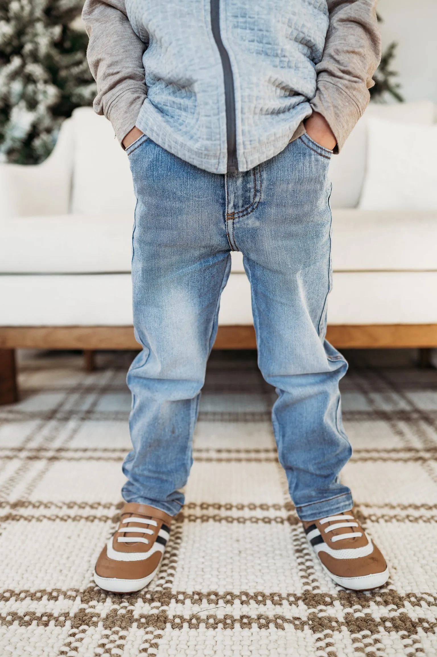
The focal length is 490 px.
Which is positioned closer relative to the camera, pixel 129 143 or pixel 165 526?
pixel 129 143

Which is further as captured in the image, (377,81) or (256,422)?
(377,81)

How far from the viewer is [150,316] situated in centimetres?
60

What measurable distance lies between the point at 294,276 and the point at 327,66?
0.23 metres

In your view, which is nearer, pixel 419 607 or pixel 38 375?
pixel 419 607

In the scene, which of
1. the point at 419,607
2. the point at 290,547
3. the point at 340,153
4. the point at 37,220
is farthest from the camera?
the point at 340,153

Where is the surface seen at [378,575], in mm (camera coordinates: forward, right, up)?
(564, 184, -285)

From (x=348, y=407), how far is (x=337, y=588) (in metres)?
0.61

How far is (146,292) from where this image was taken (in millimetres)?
593

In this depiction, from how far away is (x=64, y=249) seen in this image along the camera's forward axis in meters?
1.00

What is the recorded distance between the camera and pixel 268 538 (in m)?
0.67

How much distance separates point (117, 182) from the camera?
1459mm

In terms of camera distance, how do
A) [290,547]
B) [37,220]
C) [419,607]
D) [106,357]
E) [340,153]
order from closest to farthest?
[419,607]
[290,547]
[37,220]
[340,153]
[106,357]

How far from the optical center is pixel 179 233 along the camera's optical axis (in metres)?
0.55

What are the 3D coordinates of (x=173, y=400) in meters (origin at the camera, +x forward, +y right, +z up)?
(0.63, -0.06, -0.09)

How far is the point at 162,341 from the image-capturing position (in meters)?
0.60

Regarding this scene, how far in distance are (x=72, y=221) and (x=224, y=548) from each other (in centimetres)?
73

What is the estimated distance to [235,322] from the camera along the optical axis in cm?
101

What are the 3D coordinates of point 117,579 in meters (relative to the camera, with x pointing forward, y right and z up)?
(0.57, -0.12, -0.29)

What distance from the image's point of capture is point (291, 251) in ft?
1.84

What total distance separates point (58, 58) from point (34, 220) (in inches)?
44.2

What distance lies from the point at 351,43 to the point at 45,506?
0.75 meters

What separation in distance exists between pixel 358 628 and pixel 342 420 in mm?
591
